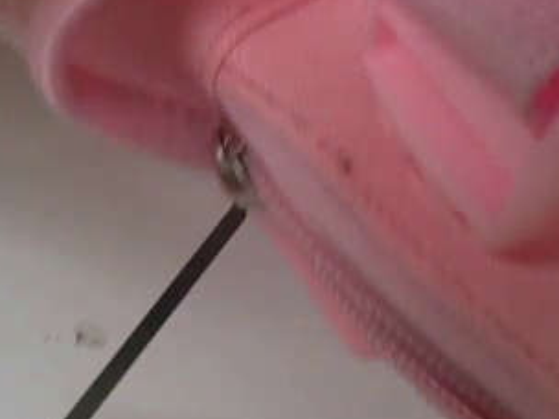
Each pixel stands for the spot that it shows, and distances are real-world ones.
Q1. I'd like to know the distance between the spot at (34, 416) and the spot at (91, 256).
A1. 0.032 m

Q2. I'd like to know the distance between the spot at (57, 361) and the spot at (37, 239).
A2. 0.026 m

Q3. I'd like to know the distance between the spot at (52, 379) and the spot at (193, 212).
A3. 0.042 m

